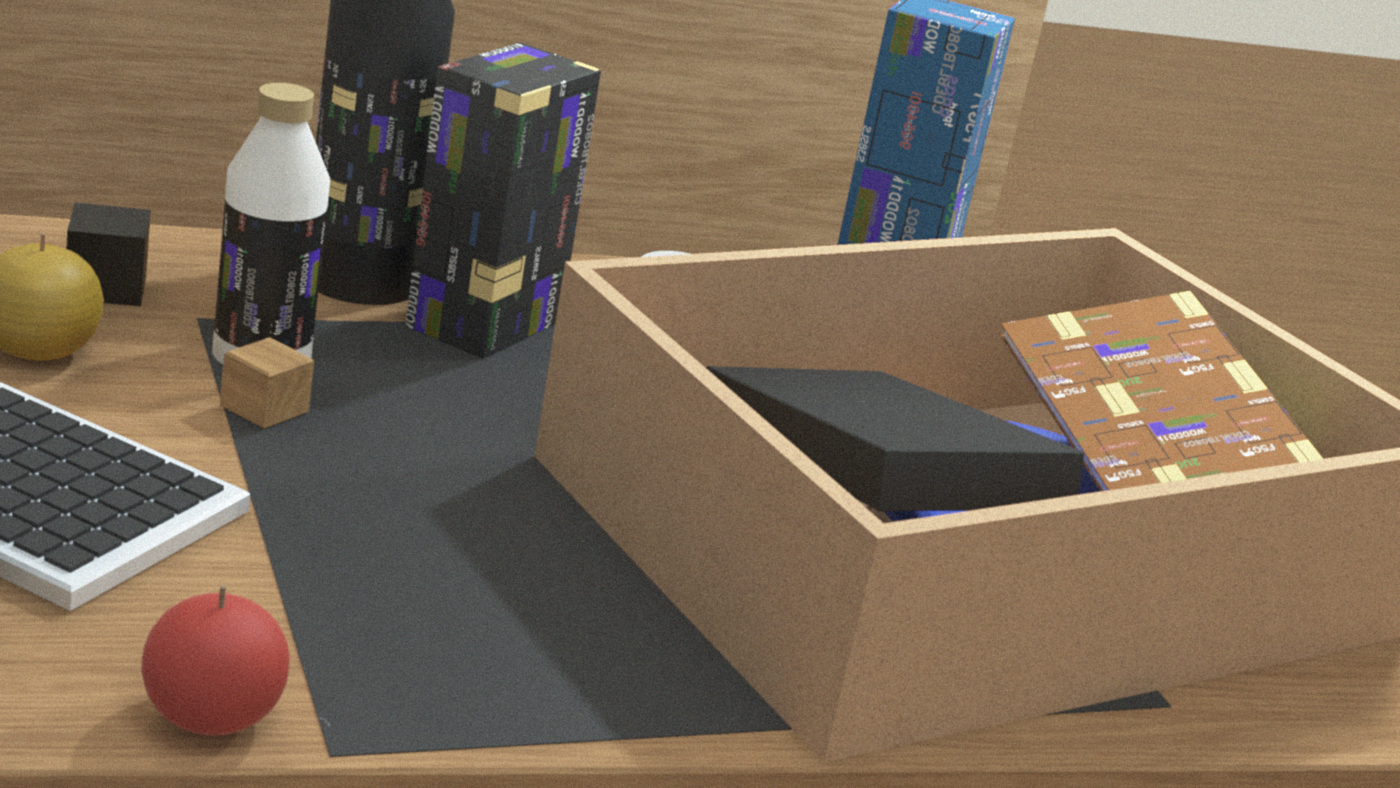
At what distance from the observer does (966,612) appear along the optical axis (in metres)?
0.98

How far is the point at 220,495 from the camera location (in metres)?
1.08

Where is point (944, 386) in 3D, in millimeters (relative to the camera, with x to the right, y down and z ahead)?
(153, -5, 1332)

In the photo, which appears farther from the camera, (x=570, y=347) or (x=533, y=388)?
(x=533, y=388)

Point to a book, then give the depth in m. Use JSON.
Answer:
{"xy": [1153, 393], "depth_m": 1.177}

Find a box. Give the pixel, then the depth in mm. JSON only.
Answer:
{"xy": [500, 196], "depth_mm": 1261}

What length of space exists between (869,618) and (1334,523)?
29.7 cm

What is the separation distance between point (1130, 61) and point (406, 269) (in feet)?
15.93

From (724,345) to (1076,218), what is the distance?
352.0cm

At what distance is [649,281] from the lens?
3.851 feet

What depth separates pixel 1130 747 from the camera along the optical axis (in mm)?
1039

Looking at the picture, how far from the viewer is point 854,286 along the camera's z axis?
1254mm

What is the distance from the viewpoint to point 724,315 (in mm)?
1213

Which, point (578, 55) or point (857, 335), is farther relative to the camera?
point (578, 55)

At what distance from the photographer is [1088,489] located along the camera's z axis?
1.21m

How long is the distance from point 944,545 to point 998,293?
39.4 centimetres

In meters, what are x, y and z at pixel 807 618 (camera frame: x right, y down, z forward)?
(0.050, 0.104, 0.982)

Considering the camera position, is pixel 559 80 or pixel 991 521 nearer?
pixel 991 521

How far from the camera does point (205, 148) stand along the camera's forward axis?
1617mm
